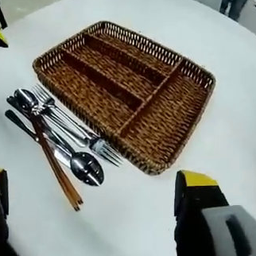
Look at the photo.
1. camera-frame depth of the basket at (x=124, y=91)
30.9 cm.
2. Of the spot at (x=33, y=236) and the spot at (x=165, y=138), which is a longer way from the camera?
The spot at (x=165, y=138).
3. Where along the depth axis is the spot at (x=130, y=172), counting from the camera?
28.2 cm.
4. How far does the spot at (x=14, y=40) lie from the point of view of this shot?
42.0 cm.
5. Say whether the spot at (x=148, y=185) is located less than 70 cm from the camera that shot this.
Yes.
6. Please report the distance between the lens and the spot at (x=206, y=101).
29.9 cm.
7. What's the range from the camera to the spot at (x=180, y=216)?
8.9 cm.
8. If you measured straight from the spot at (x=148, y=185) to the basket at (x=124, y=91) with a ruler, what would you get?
17.4 cm.
